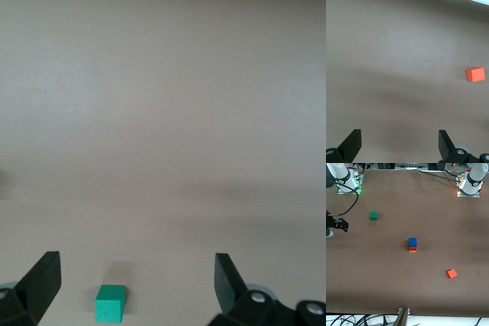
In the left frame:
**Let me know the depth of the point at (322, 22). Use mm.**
466

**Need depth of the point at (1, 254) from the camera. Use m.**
0.530

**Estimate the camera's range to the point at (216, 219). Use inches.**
20.3

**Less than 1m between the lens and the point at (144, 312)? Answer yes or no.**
Yes.

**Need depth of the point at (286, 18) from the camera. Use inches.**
18.3

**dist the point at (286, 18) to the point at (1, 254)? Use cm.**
71.1

